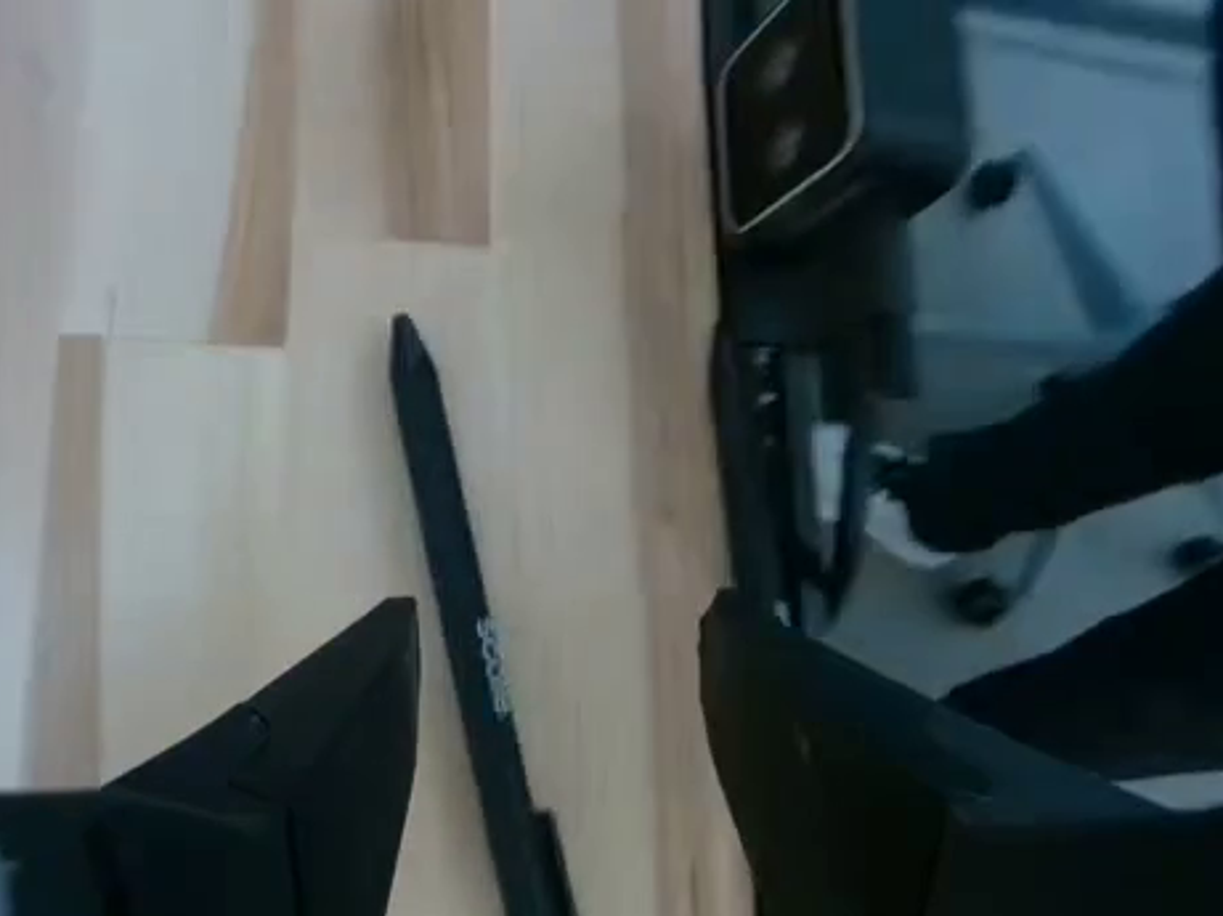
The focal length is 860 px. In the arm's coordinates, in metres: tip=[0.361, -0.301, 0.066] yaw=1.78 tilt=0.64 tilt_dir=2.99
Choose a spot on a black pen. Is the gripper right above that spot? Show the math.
Black pen: at (526, 853)
Where the gripper would land: (457, 660)
Offset right in the picture ≈ 0.015 m
Offset up in the picture ≈ -0.037 m
Picture right, in the arm's axes = (cos(yaw), sin(yaw)) = (cos(1.78), sin(1.78)) = (-0.208, 0.978)
Picture up, in the arm's axes = (-sin(yaw), cos(yaw)) = (-0.978, -0.208)
Move = offset right × picture right + offset up × picture up = 0.015 × (-0.208, 0.978) + (-0.037) × (-0.978, -0.208) = (0.033, 0.022) m
Goal = tip + move = (0.361, -0.301) + (0.033, 0.022) = (0.394, -0.279) m
Length of the move = √(0.033² + 0.022²) = 0.040 m
Lined up (within 0.02 m)? 0.040 ≥ 0.02, so no
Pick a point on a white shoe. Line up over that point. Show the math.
White shoe: at (887, 516)
Where the gripper would land: (457, 660)
Offset right in the picture ≈ 0.098 m
Offset up in the picture ≈ 0.032 m
Picture right, in the arm's axes = (cos(yaw), sin(yaw)) = (cos(1.78), sin(1.78)) = (-0.208, 0.978)
Picture up, in the arm's axes = (-sin(yaw), cos(yaw)) = (-0.978, -0.208)
Move = offset right × picture right + offset up × picture up = 0.098 × (-0.208, 0.978) + 0.032 × (-0.978, -0.208) = (-0.052, 0.089) m
Goal = tip + move = (0.361, -0.301) + (-0.052, 0.089) = (0.309, -0.212) m
Length of the move = √((-0.052)² + 0.089²) = 0.103 m
Lined up to begin with (within 0.02 m)? 0.103 ≥ 0.02, so no
